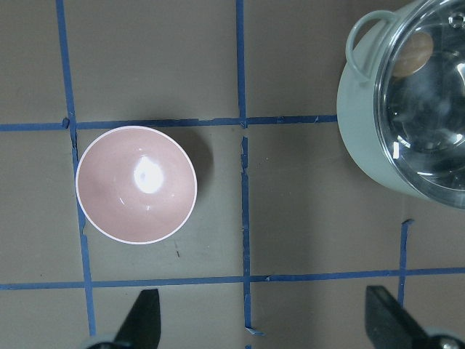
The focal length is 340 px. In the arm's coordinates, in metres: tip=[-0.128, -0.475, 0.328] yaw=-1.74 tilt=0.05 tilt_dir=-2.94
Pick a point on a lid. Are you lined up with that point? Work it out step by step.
Lid: pixel (420, 80)
Going straight down, the gripper lands at: (238, 180)
Offset right in the picture ≈ 0.229 m
Offset up in the picture ≈ 0.134 m
Picture right, in the arm's axes = (cos(yaw), sin(yaw)) = (cos(-1.74), sin(-1.74)) = (-0.168, -0.986)
Picture up, in the arm's axes = (-sin(yaw), cos(yaw)) = (0.986, -0.168)
Move = offset right × picture right + offset up × picture up = 0.229 × (-0.168, -0.986) + 0.134 × (0.986, -0.168) = (0.094, -0.248) m
Target = tip + move = (-0.128, -0.475) + (0.094, -0.248) = (-0.034, -0.723) m
Length of the move = √(0.094² + (-0.248)²) = 0.265 m
Lined up (within 0.02 m)? 0.265 ≥ 0.02, so no
